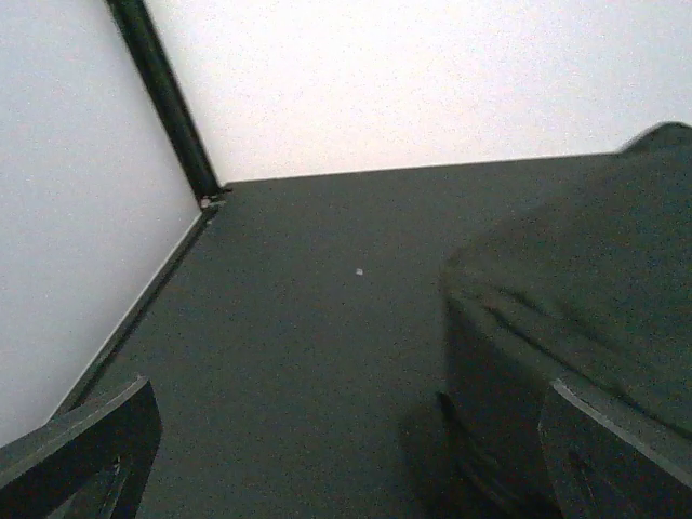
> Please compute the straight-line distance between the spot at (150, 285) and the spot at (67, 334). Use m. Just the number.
0.094
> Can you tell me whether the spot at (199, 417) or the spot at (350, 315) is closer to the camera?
spot at (199, 417)
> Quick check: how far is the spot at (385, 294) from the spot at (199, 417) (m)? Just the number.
0.168
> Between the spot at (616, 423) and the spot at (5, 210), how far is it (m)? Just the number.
0.425
